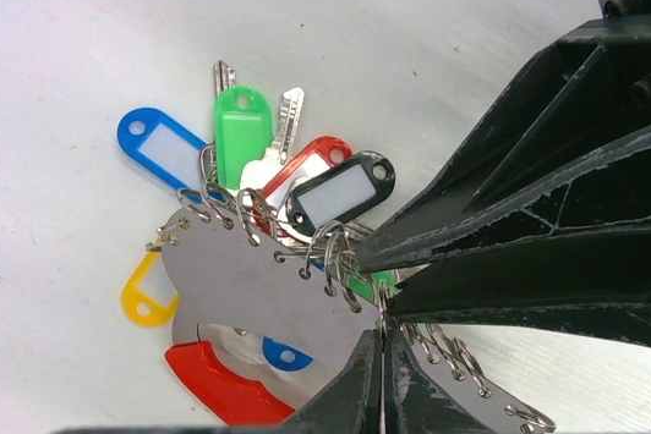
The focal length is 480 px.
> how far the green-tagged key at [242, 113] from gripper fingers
approx. 10.8 cm
